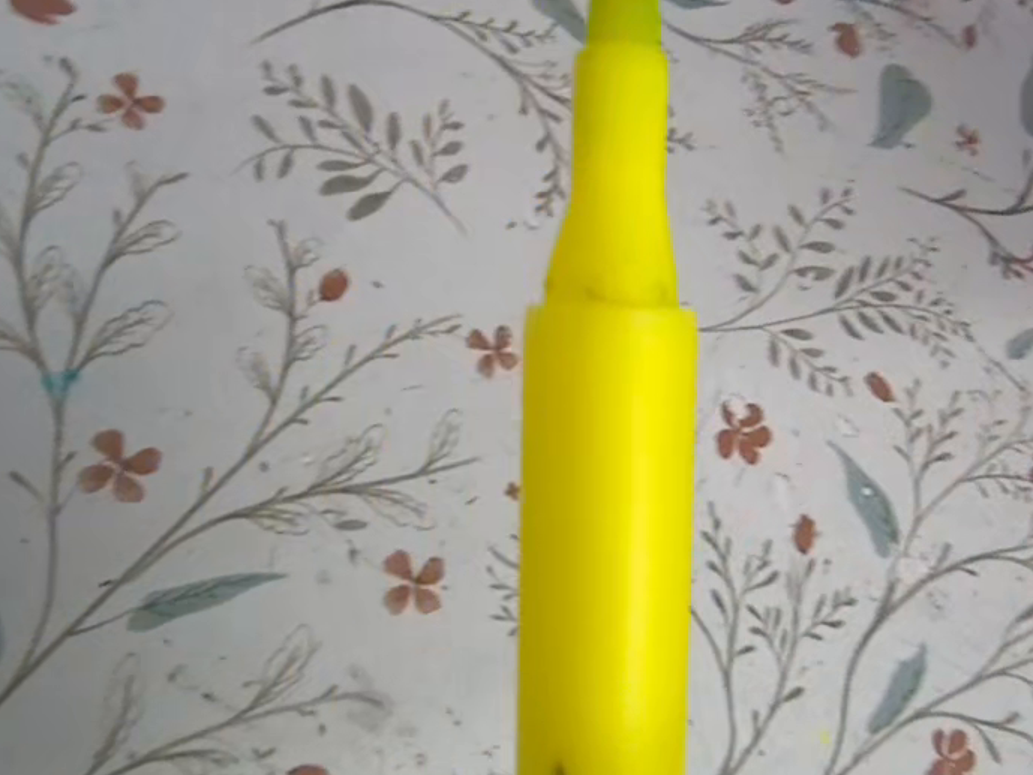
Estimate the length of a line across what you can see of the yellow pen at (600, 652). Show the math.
Actual span: about 1.4 cm
Edges: (519, 650), (687, 655)
Span in pixels = sqrt((687 - 519)^2 + (655 - 650)^2) = 168 px
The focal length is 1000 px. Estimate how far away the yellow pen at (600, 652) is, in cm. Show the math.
Depth = focal length * actual span / span in pixels = 1000 * 1.4 / 168 = 8.3 cm
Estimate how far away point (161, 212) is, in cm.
21.6
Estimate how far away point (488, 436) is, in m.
0.23
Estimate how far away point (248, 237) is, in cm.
22.2
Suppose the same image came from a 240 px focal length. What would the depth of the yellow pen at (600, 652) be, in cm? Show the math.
Depth = focal length * actual span / span in pixels = 240 * 1.4 / 168 = 2.0 cm
